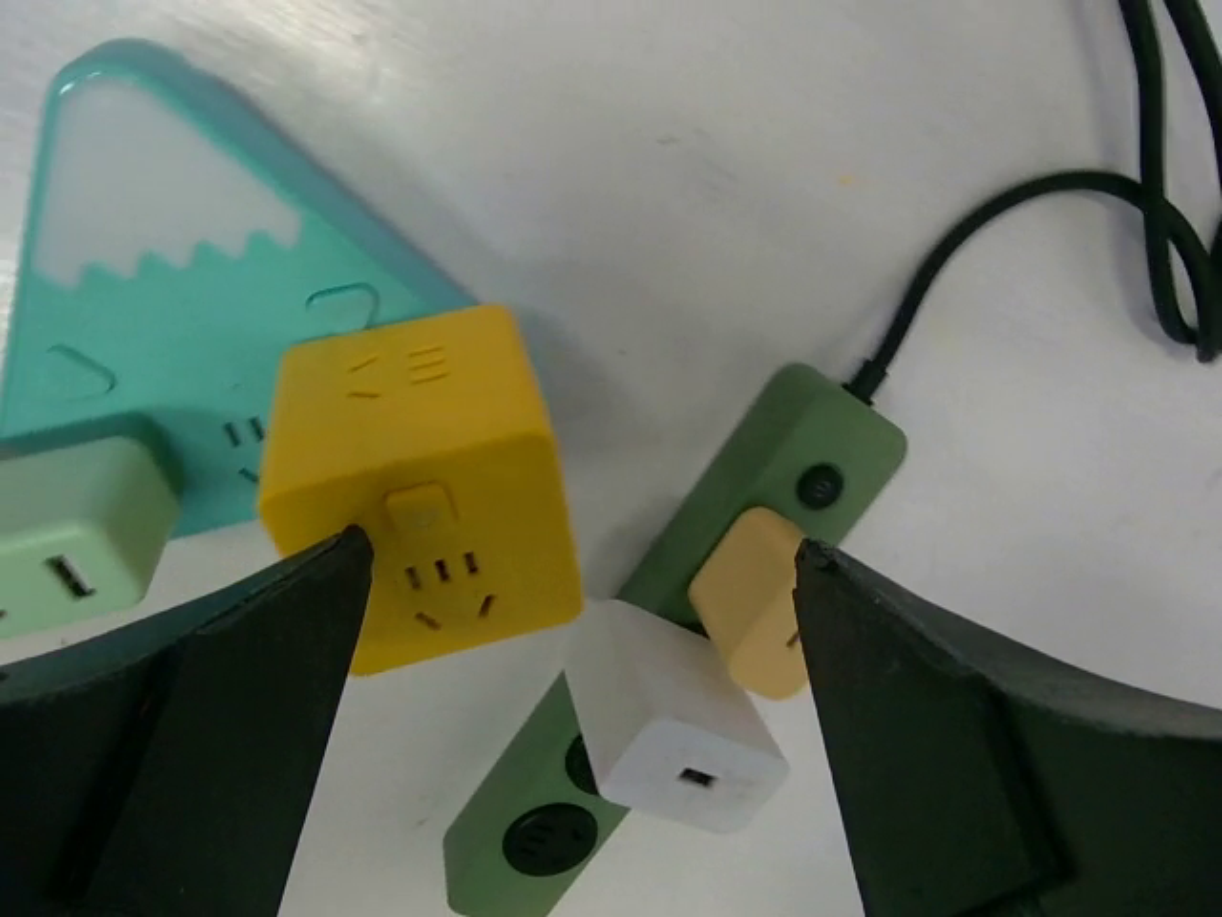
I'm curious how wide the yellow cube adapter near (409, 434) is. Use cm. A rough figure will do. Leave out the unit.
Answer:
6
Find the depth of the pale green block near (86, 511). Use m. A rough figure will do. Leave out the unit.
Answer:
0.16
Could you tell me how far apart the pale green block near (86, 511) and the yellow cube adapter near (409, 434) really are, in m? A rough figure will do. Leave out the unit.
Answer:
0.07
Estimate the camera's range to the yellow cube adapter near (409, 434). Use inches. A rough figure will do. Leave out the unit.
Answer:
6
